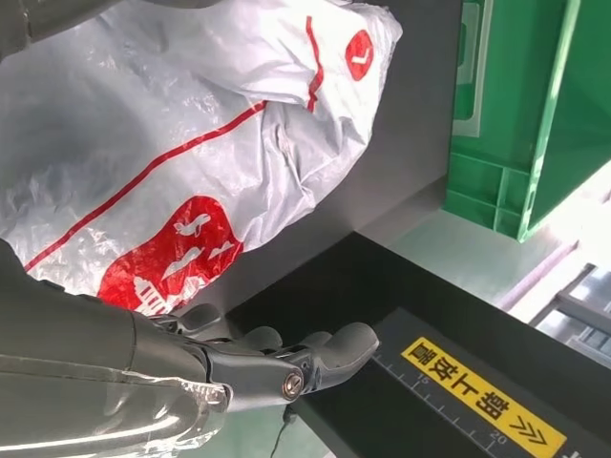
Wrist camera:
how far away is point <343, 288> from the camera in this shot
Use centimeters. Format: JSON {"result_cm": 33}
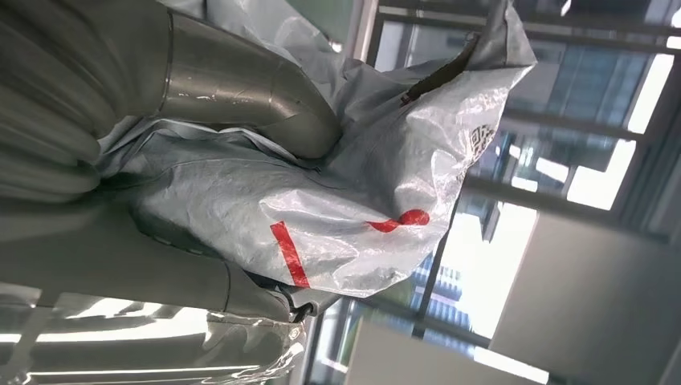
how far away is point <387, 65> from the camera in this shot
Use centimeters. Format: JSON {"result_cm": 274}
